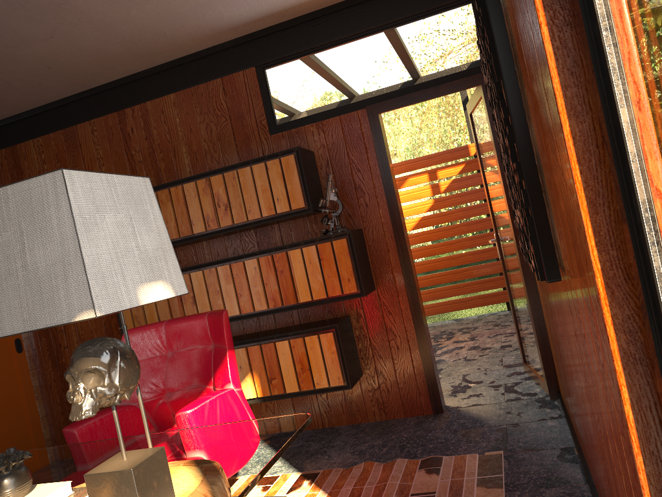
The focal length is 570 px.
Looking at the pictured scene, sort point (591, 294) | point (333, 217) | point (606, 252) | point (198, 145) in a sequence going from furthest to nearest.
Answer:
point (198, 145) > point (333, 217) > point (591, 294) > point (606, 252)

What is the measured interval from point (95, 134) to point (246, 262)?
62.3 inches

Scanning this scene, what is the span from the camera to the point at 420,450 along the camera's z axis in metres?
2.98

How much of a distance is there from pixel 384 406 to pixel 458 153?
3756 mm

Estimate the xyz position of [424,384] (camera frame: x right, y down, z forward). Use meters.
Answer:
(0.57, 0.83, 3.51)

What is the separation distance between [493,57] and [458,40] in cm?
198

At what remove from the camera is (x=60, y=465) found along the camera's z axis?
182cm

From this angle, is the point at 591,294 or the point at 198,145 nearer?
the point at 591,294

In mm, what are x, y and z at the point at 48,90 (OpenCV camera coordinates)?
(-1907, -1068, 3875)

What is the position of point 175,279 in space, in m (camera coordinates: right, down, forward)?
(-0.34, 0.07, 1.27)

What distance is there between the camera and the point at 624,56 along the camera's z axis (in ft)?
2.74

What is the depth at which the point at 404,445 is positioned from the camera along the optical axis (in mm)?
3099

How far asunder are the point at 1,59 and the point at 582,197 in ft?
11.1

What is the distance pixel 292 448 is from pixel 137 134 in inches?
91.6

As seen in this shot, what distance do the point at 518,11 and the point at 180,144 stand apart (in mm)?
2969

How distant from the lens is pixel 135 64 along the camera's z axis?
3757mm

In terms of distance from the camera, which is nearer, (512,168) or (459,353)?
(512,168)

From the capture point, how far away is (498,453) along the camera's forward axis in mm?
2731

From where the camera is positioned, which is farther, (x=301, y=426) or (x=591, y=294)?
(x=301, y=426)

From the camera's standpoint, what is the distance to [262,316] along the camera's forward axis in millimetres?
3782

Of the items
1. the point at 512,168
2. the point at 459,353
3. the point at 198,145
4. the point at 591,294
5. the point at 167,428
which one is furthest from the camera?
the point at 459,353

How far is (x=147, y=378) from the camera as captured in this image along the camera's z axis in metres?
2.67

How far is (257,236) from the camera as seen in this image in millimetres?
3758
